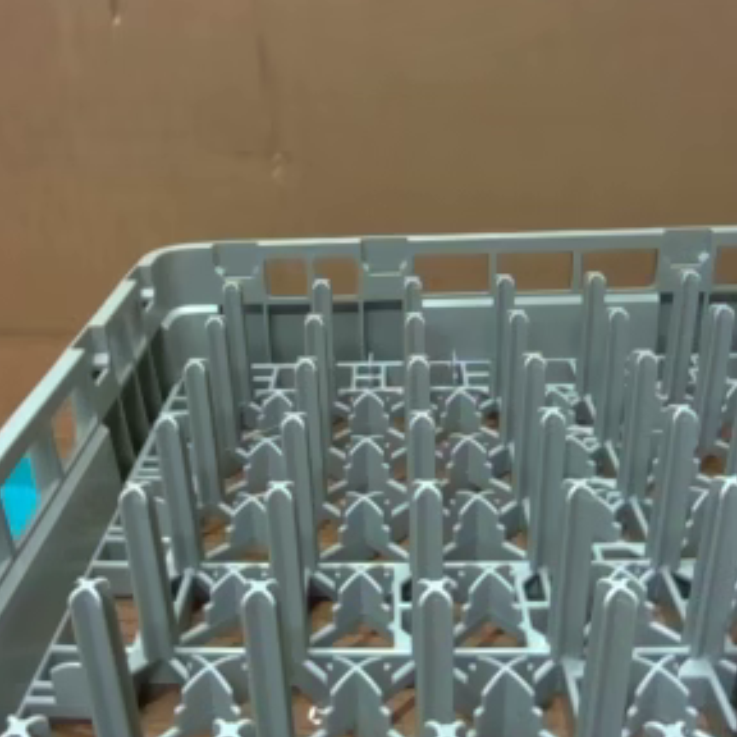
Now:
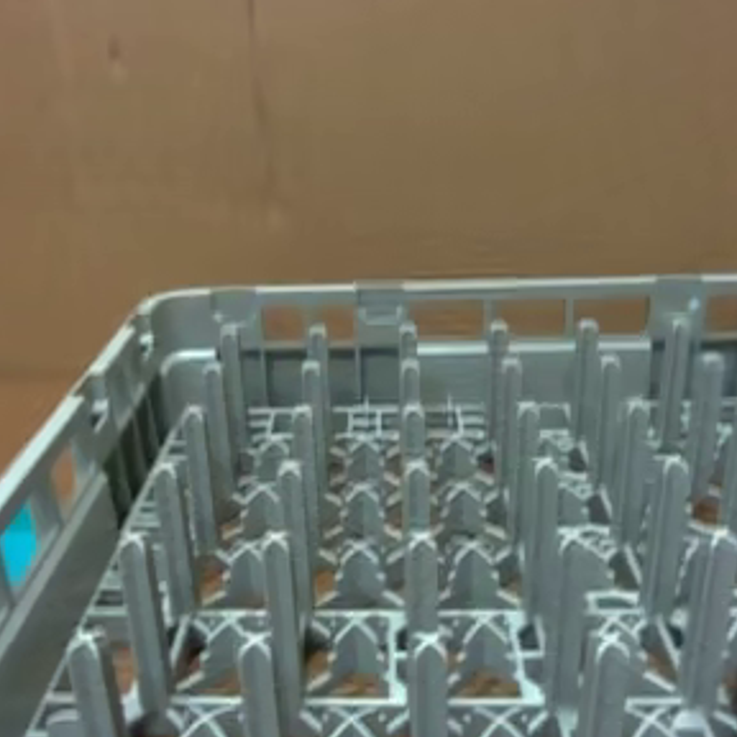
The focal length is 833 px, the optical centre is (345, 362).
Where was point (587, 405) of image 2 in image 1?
[594, 358]
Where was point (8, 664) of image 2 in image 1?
[11, 614]
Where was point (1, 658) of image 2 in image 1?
[3, 609]
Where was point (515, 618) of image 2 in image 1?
[521, 568]
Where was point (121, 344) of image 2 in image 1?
[122, 298]
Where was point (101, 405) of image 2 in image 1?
[101, 359]
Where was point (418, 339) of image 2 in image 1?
[422, 292]
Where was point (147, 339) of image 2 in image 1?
[148, 293]
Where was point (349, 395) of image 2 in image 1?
[353, 349]
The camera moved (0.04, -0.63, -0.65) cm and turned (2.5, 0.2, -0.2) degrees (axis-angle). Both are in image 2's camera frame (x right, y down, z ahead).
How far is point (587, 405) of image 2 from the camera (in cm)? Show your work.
In image 1: (594, 358)
Lens distortion: small
Corrected for the turn = (594, 358) rotated by (-2.5, -0.2, 0.2) degrees = (591, 395)
Parallax in y = 395 − 405 = -10 px
Pixels from centre = 395 − 362 = 33 px
Depth = (focal length × move down − pixels from centre × move ahead) / parallax = (833 × (-0.63) − 33 × (-0.65)) / (-10) = (-524.79 − (-21.45)) / (-10) = -503.34 / (-10) = 50.3 cm
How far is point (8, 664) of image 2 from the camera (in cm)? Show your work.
In image 1: (11, 614)
Lens distortion: small
Corrected for the turn = (11, 614) rotated by (-2.5, -0.2, 0.2) degrees = (2, 653)
Parallax in y = 653 − 664 = -11 px
Pixels from centre = 653 − 362 = 291 px
Depth = (focal length × move down − pixels from centre × move ahead) / parallax = (833 × (-0.63) − 291 × (-0.65)) / (-11) = (-524.79 − (-189.15)) / (-11) = -335.64 / (-11) = 30.5 cm
